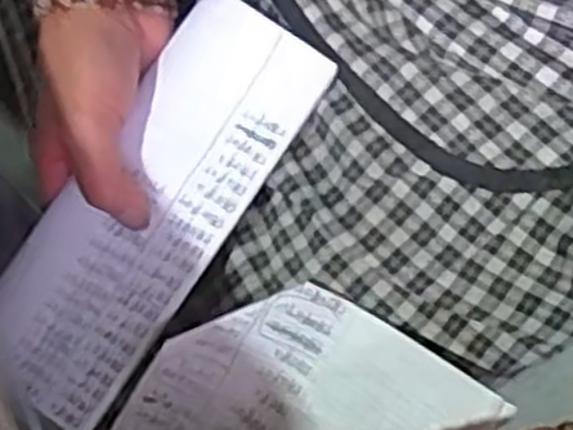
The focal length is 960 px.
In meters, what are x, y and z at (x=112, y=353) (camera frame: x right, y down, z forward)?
(-0.081, 0.064, 0.458)

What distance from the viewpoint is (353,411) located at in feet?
1.418

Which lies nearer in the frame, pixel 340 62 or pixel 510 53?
pixel 510 53

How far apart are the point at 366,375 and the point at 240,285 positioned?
7.6cm

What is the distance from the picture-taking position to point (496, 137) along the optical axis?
411 millimetres

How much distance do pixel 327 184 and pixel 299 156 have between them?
19 millimetres

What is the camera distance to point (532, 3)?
36.9 cm

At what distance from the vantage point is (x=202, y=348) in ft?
1.449

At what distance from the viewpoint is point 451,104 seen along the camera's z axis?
0.418m

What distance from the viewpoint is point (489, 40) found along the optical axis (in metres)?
0.394

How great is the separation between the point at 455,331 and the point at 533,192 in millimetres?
77

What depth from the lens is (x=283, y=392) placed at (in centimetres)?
44.8

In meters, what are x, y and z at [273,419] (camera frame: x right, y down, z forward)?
(-0.006, 0.094, 0.448)

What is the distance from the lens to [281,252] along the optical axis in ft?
1.507

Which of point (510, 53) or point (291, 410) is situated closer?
point (510, 53)

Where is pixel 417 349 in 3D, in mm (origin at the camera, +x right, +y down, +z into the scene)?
(59, 60, 429)

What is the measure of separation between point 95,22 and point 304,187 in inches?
4.66

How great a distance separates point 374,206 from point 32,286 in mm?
163

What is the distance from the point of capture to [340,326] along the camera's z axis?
442mm

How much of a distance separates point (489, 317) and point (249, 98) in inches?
5.88

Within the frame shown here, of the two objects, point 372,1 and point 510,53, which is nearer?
point 510,53
